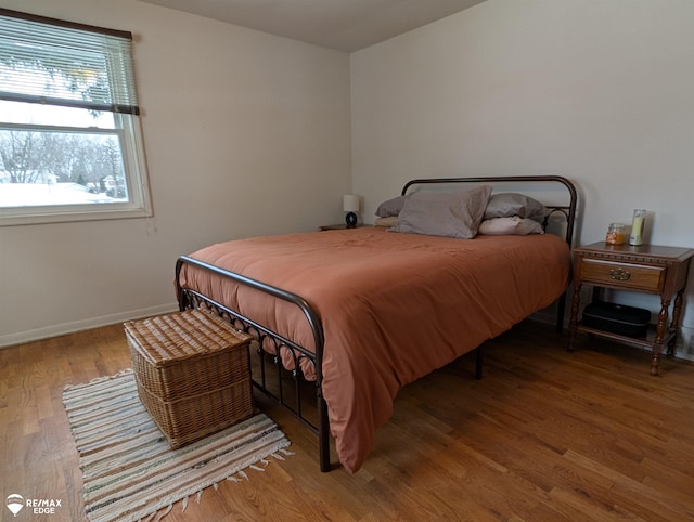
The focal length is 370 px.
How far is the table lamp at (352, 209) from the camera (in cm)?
405.5
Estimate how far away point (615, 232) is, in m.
2.35
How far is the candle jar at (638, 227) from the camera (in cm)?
227.3
